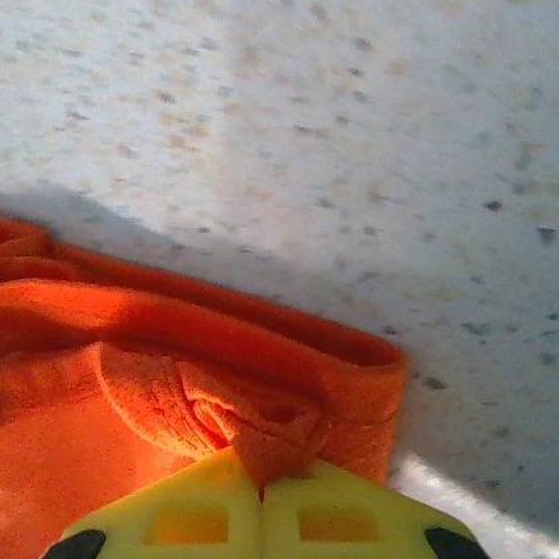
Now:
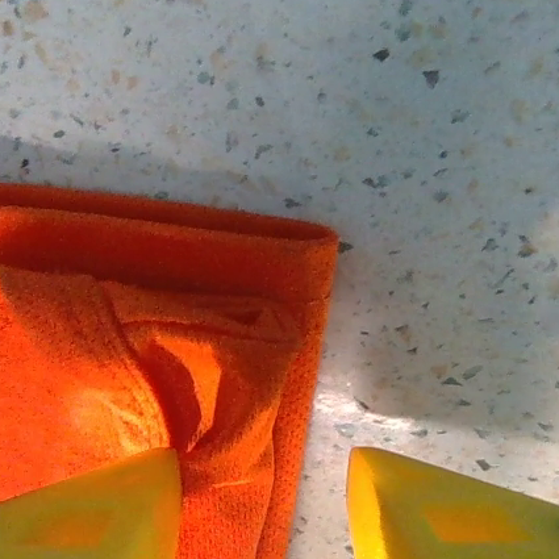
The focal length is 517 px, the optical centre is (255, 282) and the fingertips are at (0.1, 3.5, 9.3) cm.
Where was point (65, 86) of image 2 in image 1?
[212, 192]
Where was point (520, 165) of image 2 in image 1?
out of view
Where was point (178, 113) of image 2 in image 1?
[298, 229]
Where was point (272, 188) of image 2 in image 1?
[373, 313]
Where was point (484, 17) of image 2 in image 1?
out of view
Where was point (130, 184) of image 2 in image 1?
[250, 284]
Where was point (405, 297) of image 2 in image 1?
[499, 453]
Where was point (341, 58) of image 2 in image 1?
[451, 203]
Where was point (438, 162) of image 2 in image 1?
[547, 322]
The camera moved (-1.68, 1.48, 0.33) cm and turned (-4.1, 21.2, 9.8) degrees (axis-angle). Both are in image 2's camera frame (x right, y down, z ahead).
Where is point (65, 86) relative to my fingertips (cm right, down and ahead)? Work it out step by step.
Same point in image 1: (212, 192)
Lens distortion: small
With the camera's turn undone = (212, 192) rotated by (4.1, -21.2, -9.8) degrees = (-19, 168)
Disparity in x = -19 − 65 = -84 px
Pixels from centre = -19 − 255 = -274 px
Depth = (focal length × move right − pixels from centre × move ahead) / disparity = (517 × (-1.68) − (-274) × 0.33) / (-84) = (-868.56 − (-90.42)) / (-84) = -778.14 / (-84) = 9.3 cm
Right of the camera = (x − centre x) × depth / focal length = (65 − 255) × 9.3 / 517 = -3.4 cm
Down from the camera = (y − centre y) × depth / focal length = (86 − 282) × 9.3 / 517 = -3.5 cm
From the fingertips = (right, down, depth) − fingertips = (-3.4, -3.5, 9.3) − (0.1, 3.5, 9.3) = (-3.5, -7.0, 0.0) cm
Between the fingers? no
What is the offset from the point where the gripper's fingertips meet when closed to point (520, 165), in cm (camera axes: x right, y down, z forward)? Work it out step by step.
Same point in image 1: out of view, so can't triangulate
Depth ≈ 8.1 cm
Right of the camera = (x − centre x) × depth / focal length = (520 − 255) × 8.1 / 517 = 4.2 cm
Down from the camera = (y − centre y) × depth / focal length = (165 − 282) × 8.1 / 517 = -1.8 cm
From the fingertips = (right, down, depth) − fingertips = (4.2, -1.8, 8.1) − (0.1, 3.5, 9.3) = (4.1, -5.3, -1.2) cm
Between the fingers? no
